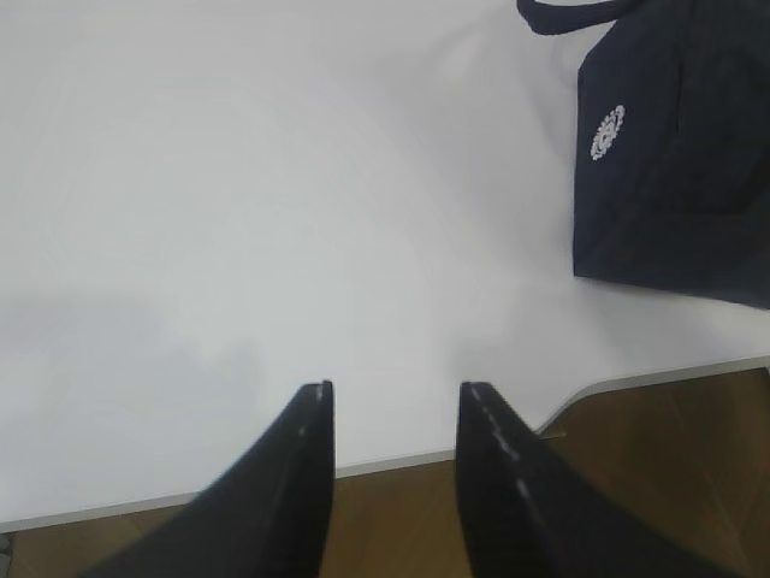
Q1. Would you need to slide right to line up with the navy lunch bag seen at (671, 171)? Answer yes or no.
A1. yes

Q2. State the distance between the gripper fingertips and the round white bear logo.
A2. about 30.0 cm

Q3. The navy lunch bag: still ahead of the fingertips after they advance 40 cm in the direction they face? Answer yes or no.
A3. no

